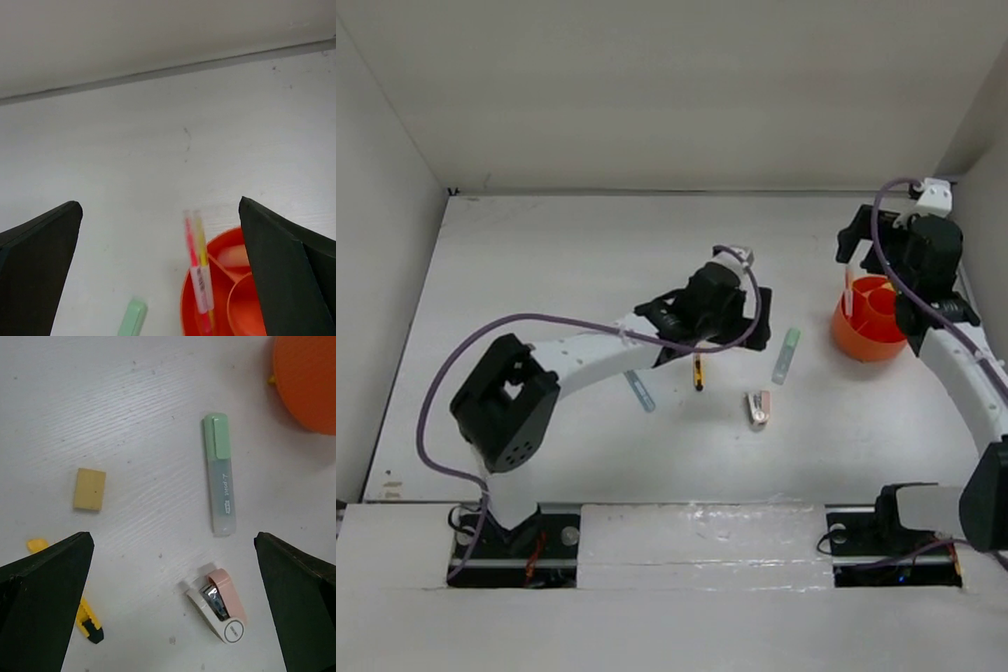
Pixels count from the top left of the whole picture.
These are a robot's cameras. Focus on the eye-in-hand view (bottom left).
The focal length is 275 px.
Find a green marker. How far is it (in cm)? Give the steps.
Position in the image: (220, 473)
Edge pixels: (214, 413), (225, 535)
Span in pixels = sqrt((225 - 214)^2 + (535 - 413)^2) = 122 px
Real span ≈ 12.0 cm
Depth = focal length * real span / span in pixels = 275 * 12.0 / 122 = 27.0 cm
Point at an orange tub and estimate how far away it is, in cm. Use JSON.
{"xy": [316, 399], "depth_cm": 24.7}
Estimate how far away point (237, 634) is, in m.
0.26
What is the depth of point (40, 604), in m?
0.10
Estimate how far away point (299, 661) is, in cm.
9.7
